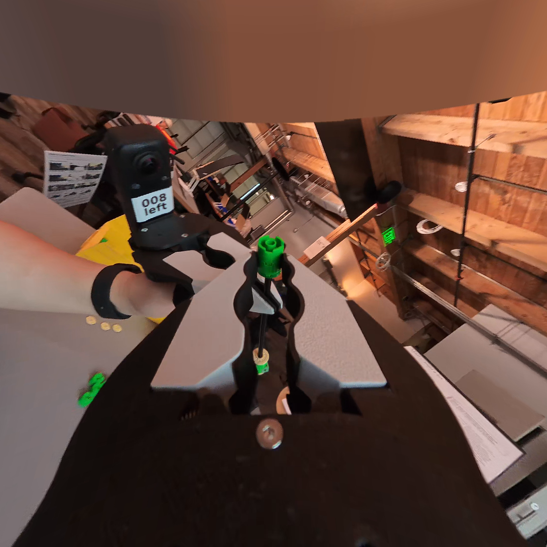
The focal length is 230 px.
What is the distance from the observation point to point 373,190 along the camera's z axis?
3640 millimetres

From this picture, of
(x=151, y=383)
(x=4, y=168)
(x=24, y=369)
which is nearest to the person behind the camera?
(x=151, y=383)

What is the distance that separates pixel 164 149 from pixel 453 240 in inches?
183.80

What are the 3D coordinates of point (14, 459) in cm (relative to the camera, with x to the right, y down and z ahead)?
(-27.4, 19.7, 24.3)

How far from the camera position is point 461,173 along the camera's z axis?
282.5 cm

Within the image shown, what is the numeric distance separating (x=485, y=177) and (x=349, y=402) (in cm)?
362.1

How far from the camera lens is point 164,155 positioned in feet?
0.632

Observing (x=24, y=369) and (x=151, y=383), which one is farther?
(x=24, y=369)

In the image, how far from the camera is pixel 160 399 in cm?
6.1

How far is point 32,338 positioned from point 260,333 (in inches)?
14.49

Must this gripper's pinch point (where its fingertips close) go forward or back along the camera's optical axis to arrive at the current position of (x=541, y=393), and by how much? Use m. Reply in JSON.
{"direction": "forward", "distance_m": 2.957}

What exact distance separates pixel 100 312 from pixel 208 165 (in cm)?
219.2

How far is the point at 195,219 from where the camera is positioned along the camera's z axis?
23.6cm

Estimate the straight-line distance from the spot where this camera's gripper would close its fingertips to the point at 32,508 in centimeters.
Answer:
35.6

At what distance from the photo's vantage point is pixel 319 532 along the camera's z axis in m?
0.038

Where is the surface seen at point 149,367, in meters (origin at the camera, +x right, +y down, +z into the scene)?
(-0.037, 0.028, 0.068)

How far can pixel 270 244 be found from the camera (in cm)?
13.9

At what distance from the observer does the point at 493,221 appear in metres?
2.835

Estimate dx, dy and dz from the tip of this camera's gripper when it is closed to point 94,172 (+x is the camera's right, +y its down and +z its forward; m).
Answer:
(-1.057, -0.581, 1.201)

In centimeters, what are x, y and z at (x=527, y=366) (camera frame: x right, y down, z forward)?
(366.1, 133.5, 330.5)

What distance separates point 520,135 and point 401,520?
3.046m

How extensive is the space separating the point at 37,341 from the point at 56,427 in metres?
0.128

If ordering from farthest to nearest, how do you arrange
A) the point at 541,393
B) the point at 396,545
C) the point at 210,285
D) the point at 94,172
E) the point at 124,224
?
1. the point at 541,393
2. the point at 94,172
3. the point at 124,224
4. the point at 210,285
5. the point at 396,545

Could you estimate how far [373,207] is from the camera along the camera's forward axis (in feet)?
12.701

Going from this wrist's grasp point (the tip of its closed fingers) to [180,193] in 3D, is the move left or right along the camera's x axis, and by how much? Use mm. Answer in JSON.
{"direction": "left", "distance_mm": 696}

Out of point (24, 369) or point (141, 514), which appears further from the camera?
point (24, 369)

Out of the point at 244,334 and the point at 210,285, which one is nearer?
the point at 244,334
